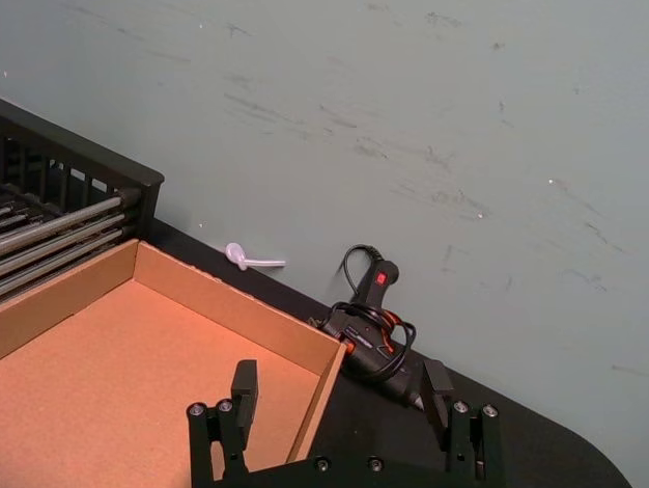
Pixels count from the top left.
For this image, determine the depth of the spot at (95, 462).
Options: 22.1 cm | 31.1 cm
22.1 cm

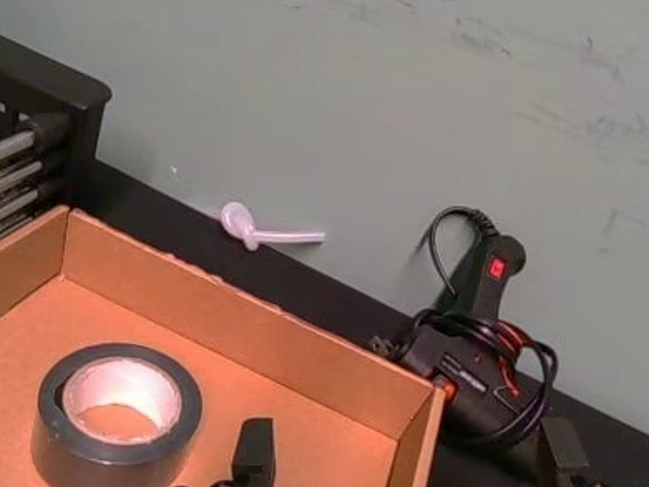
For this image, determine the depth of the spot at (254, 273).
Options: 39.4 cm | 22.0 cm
39.4 cm

